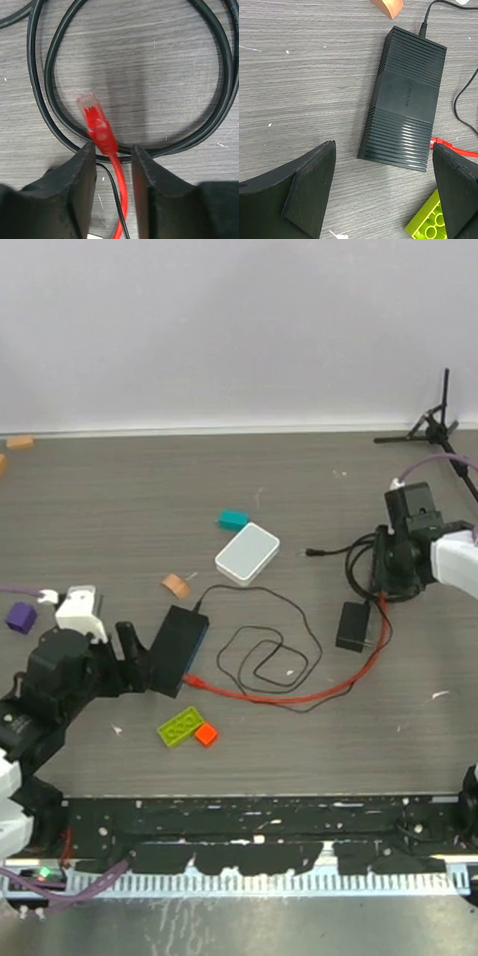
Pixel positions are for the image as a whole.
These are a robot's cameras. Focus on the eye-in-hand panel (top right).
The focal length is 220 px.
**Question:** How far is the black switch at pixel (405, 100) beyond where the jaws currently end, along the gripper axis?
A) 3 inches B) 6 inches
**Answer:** A)

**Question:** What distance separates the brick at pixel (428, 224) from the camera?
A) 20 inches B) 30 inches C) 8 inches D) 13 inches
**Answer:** C)

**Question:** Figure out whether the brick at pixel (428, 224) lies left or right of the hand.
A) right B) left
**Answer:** A)

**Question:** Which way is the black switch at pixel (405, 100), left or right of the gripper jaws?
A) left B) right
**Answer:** B)

